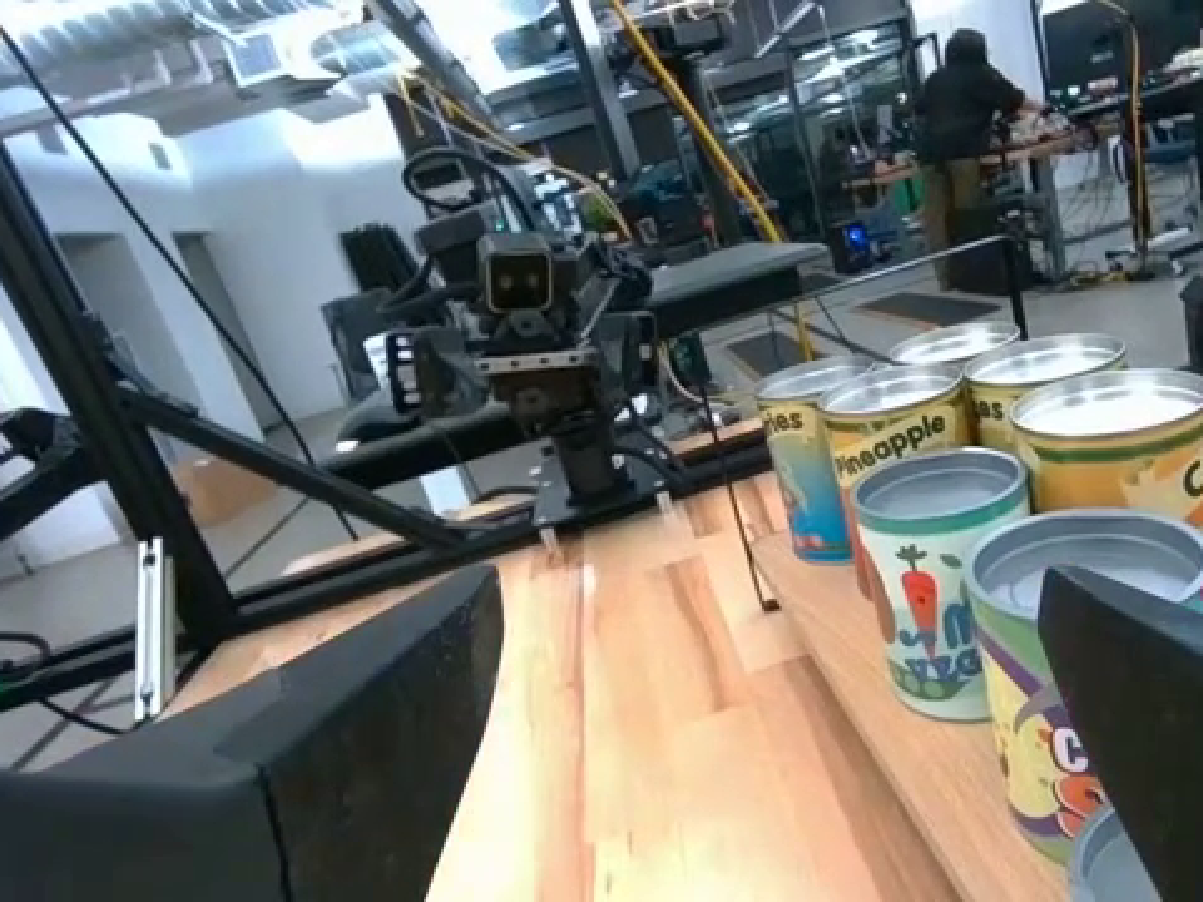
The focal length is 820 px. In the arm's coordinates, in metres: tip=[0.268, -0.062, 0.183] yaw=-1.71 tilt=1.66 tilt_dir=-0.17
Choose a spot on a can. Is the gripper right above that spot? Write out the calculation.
Can: pixel (973, 497)
Where the gripper would land: below the picture
Offset right in the picture ≈ 0.073 m
Offset up in the picture ≈ 0.184 m
Picture right, in the arm's axes = (cos(yaw), sin(yaw)) = (cos(-1.71), sin(-1.71)) = (-0.139, -0.990)
Picture up, in the arm's axes = (-sin(yaw), cos(yaw)) = (0.990, -0.139)
Move = offset right · picture right + offset up · picture up = 0.073 · (-0.139, -0.990) + 0.184 · (0.990, -0.139) = (0.172, -0.098) m
Goal = tip + move = (0.268, -0.062) + (0.172, -0.098) = (0.440, -0.160) m
Distance to move = √(0.172² + (-0.098)²) = 0.198 m
Lined up (within 0.02 m)? 0.198 ≥ 0.02, so no
